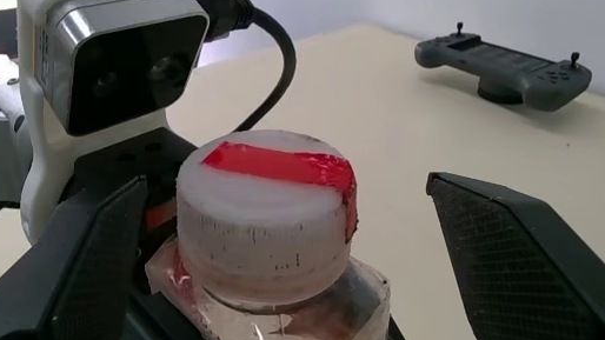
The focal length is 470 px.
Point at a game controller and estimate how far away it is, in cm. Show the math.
Location: (500, 73)
Edge pixels: (416, 47), (585, 90)
Apparent span = √((585 - 416)² + (90 - 47)²) = 174 px
Actual span ≈ 21.1 cm
Distance from the camera = focal length × actual span / apparent span = 470 × 21.1 / 174 = 57.0 cm
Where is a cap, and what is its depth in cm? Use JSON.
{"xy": [264, 210], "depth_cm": 9.3}
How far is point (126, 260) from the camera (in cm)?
8.6
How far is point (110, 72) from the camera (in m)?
0.127
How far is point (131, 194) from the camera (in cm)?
8.9
